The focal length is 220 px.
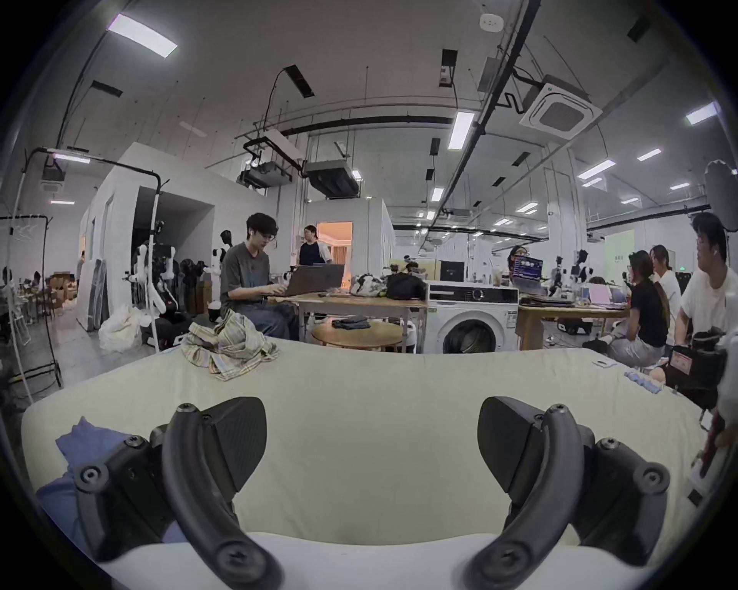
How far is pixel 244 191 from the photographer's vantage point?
4.546 meters

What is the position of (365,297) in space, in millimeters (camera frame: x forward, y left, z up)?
(1377, 23, -13)

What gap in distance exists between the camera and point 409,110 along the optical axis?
3674mm

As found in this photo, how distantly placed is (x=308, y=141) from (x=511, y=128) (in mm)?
5667

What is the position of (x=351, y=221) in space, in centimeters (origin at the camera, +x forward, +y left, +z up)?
(608.6, 50.7, 214.2)

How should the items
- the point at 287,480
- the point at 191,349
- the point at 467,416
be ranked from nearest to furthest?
the point at 287,480, the point at 467,416, the point at 191,349

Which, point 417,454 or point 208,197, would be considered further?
point 208,197

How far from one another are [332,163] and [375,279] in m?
4.432

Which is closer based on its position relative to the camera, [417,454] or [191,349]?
[417,454]

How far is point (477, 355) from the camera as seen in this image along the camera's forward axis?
0.839 m

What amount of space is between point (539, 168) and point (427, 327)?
7.149 m

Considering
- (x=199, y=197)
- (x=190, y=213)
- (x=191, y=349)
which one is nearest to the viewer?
(x=191, y=349)

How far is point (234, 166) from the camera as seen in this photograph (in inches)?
171.25

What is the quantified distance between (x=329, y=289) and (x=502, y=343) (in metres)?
1.250

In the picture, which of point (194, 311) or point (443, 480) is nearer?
point (443, 480)

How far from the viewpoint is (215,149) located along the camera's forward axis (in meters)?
3.985

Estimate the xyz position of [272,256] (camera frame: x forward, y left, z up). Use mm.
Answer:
(5678, 2711, 1103)

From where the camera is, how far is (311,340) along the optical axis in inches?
65.20

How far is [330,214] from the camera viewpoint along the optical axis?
6.136 meters

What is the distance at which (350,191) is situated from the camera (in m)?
5.683

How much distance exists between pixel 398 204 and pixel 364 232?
2620mm

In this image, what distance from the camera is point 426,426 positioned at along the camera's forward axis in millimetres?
404

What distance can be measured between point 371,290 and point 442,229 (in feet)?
23.365
